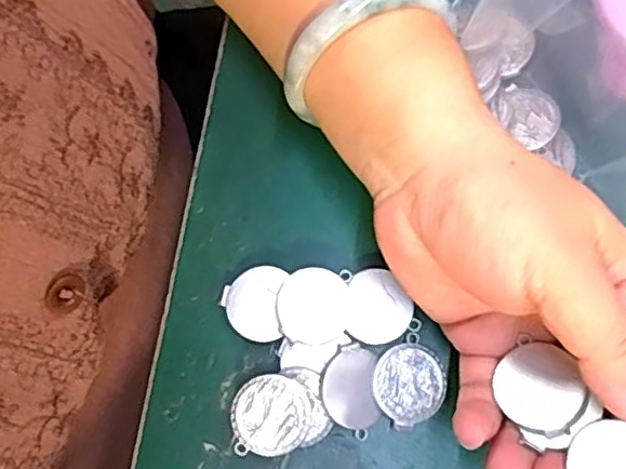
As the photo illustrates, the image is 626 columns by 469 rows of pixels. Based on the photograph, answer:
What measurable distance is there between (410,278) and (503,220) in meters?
0.049

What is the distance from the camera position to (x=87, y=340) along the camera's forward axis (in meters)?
0.217

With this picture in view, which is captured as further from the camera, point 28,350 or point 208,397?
point 208,397

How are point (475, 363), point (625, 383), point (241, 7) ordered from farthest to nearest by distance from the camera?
point (241, 7) > point (475, 363) > point (625, 383)

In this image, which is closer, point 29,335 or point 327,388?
point 29,335

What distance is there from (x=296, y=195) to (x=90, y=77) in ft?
0.326

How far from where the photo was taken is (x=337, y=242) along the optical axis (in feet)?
0.891

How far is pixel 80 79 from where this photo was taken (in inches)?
7.95

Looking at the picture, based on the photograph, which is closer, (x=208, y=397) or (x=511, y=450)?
(x=511, y=450)

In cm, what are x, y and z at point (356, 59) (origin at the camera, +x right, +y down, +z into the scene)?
(1.5, -5.9, 22.2)

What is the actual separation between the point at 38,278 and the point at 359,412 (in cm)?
12.2

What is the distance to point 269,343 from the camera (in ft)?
0.854

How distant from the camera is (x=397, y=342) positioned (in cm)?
25.6

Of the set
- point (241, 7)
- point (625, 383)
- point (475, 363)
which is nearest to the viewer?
point (625, 383)

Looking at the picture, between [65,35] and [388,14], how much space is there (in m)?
0.101

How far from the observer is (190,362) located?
0.261 meters

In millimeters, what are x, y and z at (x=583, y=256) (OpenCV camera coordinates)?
(77, 6, 186)

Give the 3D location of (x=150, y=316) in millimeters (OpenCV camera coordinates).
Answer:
(-75, 38, 312)

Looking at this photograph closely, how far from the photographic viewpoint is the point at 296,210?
276mm

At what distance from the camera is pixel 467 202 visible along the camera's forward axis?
195mm

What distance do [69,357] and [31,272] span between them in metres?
0.034

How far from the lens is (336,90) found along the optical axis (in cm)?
23.0

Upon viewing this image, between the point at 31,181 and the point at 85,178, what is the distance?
2.0 cm
